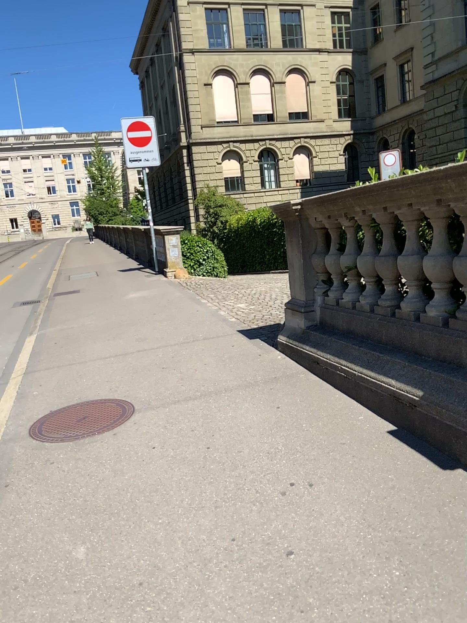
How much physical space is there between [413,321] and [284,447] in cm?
112

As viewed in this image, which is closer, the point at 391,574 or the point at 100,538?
the point at 391,574

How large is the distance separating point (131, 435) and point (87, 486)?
62 centimetres

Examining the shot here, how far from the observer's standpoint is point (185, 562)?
2088 millimetres

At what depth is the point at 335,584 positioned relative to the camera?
1.88 m

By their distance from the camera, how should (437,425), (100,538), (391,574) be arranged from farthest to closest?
(437,425) > (100,538) > (391,574)

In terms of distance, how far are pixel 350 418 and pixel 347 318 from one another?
952mm

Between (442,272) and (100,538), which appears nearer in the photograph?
(100,538)

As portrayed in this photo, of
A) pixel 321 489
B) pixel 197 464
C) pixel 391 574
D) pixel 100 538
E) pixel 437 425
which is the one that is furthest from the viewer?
pixel 197 464

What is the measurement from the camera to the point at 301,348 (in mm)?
4285

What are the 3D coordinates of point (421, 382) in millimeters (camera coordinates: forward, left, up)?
(2893, -1042, -405)

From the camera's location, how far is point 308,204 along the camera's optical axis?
4203 millimetres

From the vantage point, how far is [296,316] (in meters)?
4.69

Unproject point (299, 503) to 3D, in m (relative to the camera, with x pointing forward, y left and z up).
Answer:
(2.41, -0.30, -0.90)

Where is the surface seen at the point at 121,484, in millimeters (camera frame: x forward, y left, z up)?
(2766, 603, -933)

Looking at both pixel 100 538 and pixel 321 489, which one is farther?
pixel 321 489

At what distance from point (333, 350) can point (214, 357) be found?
4.24 feet

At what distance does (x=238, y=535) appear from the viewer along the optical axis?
2.22 m

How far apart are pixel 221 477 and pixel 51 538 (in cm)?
86

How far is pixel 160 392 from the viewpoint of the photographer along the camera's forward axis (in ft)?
13.5

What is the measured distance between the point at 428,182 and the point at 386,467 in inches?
59.0

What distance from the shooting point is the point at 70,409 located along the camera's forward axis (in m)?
3.87

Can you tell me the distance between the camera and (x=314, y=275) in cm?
447
